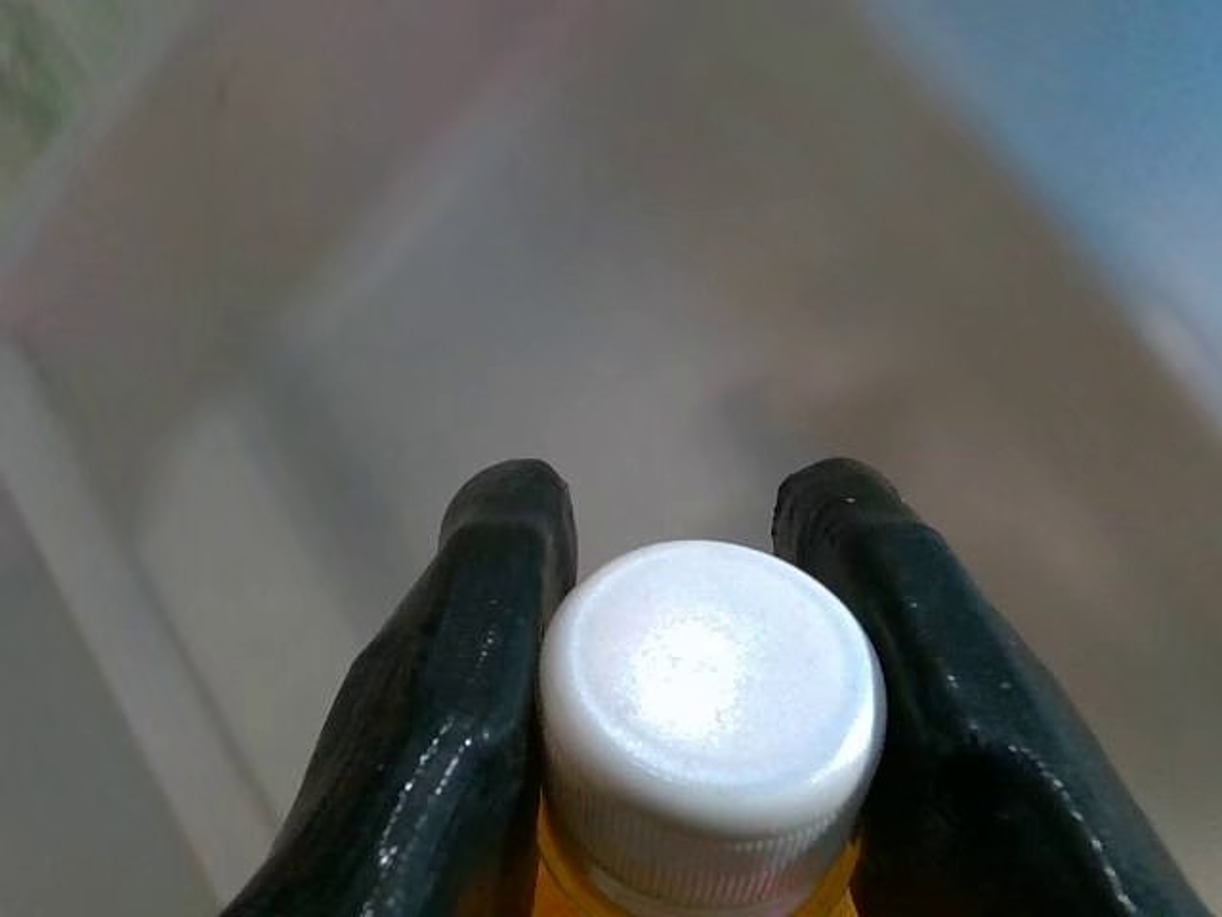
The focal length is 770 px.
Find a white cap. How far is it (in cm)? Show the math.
Pixel: (711, 682)
Edges: (545, 727), (883, 727)
Apparent size = 883 - 545 = 338 px
Physical size ≈ 2.6 cm
Depth = focal length × physical size / apparent size = 770 × 2.6 / 338 = 5.9 cm
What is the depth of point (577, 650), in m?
0.062
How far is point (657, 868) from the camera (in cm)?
5.8
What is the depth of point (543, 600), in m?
0.069
